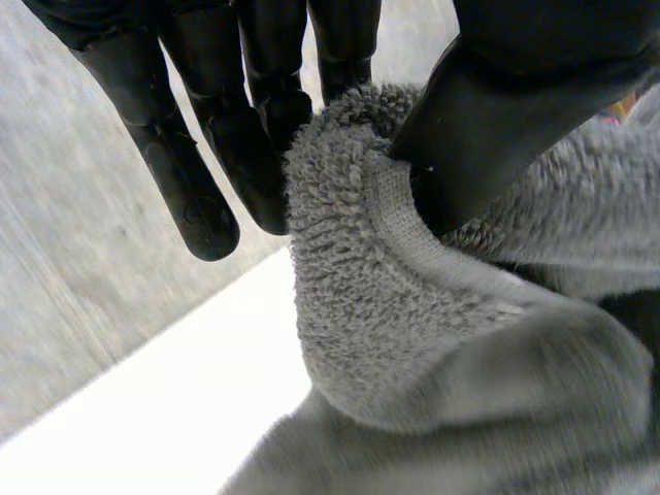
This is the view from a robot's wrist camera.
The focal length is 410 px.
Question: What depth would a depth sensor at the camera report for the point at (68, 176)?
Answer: approx. 50.4 cm

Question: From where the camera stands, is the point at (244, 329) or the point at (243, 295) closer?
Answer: the point at (244, 329)

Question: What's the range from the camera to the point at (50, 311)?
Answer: approx. 48.1 cm

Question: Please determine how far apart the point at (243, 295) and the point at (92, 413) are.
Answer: approx. 25.1 cm

